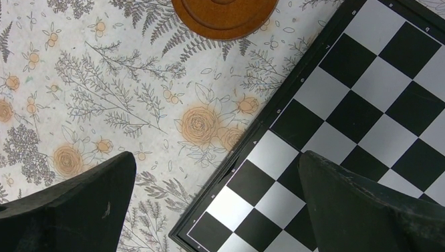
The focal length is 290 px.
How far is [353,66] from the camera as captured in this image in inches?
9.97

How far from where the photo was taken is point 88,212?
0.318 ft

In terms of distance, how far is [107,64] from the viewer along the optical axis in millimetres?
317

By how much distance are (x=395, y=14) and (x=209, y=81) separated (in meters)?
0.176

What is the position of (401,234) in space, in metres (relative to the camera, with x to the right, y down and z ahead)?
(0.041, 0.025, 0.067)

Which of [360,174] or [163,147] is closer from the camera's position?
[360,174]

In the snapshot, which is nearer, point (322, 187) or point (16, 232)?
point (16, 232)

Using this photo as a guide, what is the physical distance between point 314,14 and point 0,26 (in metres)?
0.357

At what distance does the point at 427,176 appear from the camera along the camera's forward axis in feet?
0.836

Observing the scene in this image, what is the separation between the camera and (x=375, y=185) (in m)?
0.096

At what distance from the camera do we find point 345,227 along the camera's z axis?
0.096 meters

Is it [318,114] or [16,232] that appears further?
[318,114]

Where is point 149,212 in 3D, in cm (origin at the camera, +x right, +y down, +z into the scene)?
(-8.5, 10.0, 33.4)

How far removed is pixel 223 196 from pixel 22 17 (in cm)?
30.8

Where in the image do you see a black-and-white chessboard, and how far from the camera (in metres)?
(387, 126), 0.255 metres

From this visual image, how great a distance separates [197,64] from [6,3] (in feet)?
0.792

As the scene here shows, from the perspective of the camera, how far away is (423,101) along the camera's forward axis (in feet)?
0.810

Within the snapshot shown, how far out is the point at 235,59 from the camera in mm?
291
